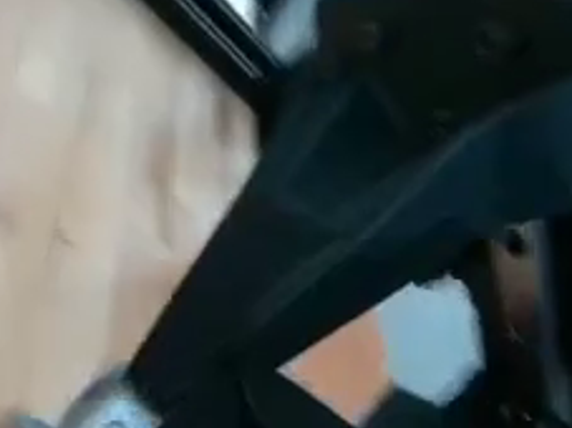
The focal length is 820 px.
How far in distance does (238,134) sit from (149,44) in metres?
0.105

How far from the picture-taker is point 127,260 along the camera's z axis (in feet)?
1.514

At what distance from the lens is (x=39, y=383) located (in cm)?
36.2

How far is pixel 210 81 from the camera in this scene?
658mm

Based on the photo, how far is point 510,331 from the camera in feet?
0.525

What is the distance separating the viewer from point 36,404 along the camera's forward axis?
35.5 cm

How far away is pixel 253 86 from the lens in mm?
702

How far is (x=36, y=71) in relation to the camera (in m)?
0.468

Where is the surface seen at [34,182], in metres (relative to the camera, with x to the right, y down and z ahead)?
(-0.135, -0.017, 0.422)

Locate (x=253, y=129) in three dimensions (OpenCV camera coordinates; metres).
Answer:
(-0.030, -0.070, 0.690)

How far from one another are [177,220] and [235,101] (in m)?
0.186

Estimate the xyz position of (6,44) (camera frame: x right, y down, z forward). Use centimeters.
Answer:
(-16.1, -9.8, 45.5)

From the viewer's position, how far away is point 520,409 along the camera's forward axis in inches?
6.35

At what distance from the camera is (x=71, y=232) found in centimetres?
43.1
